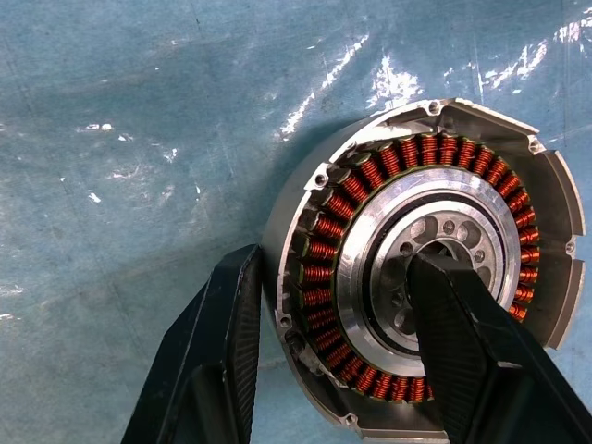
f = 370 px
Say the depth of the spot at (499, 95). (Unit: centimetres) A rough figure will do. Just the number. 13
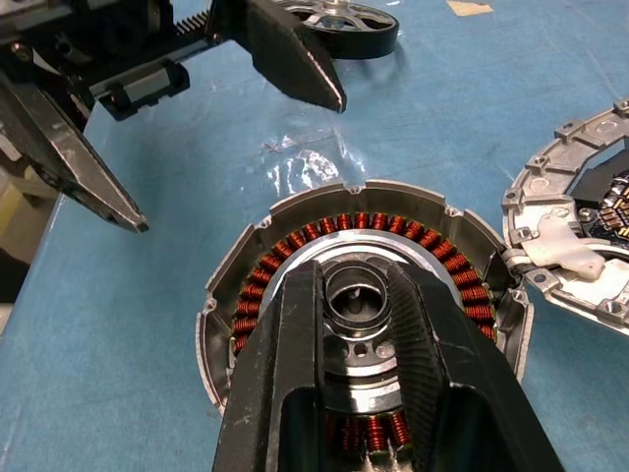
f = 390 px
Say the depth of the spoked rotor located at (339, 28). (Unit: centimetres) A rough figure will do. Just the number. 22
